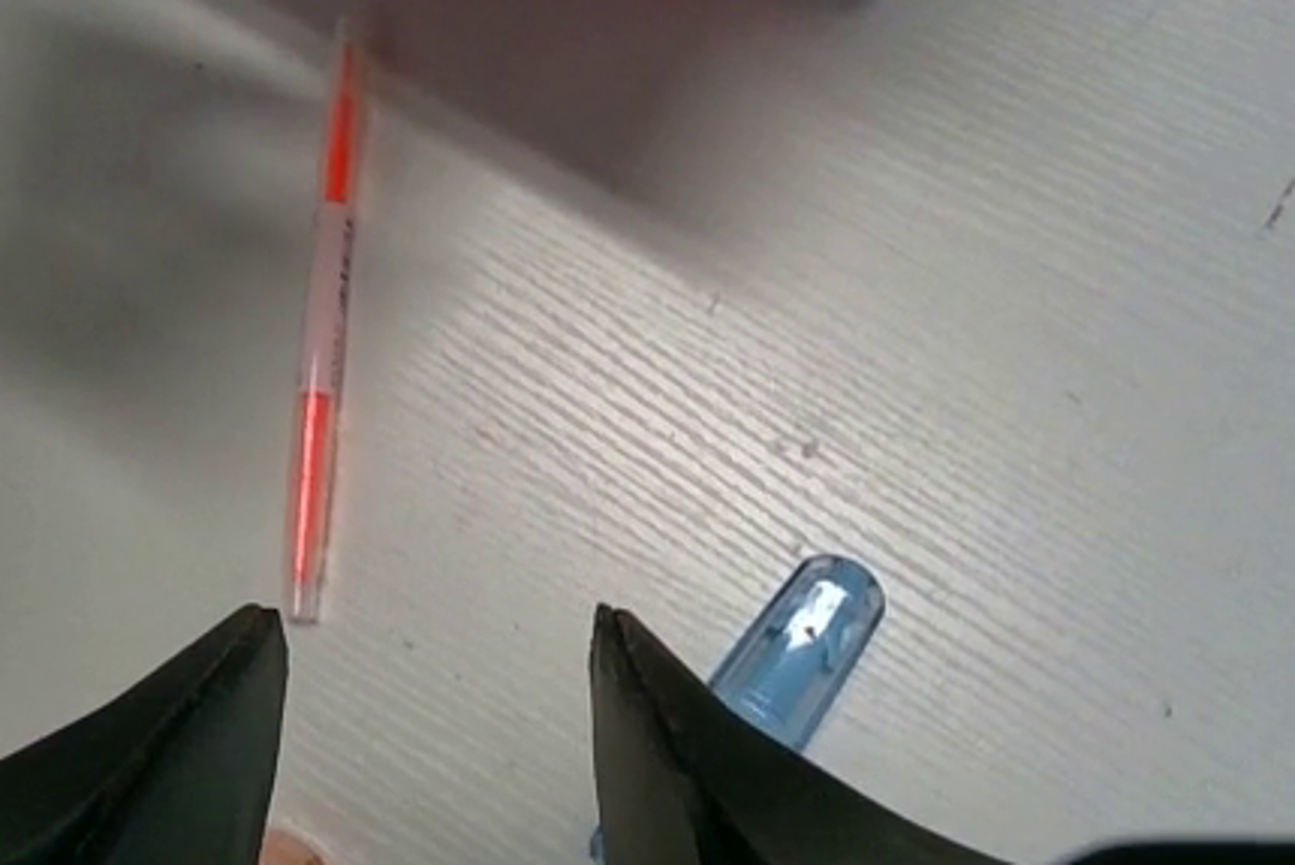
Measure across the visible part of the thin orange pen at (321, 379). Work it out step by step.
Physical size ≈ 15.3 cm
Edge pixels: (302, 622), (349, 30)
Apparent size = sqrt((349 - 302)^2 + (622 - 30)^2) = 594 px
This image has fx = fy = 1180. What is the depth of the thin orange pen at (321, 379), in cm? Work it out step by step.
Depth = focal length * physical size / apparent size = 1180 * 15.3 / 594 = 30.4 cm
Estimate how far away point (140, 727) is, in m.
0.10
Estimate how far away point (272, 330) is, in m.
0.30
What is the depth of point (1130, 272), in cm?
26.0
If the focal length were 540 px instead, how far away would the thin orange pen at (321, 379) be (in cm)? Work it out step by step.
Depth = focal length * physical size / apparent size = 540 * 15.3 / 594 = 13.9 cm
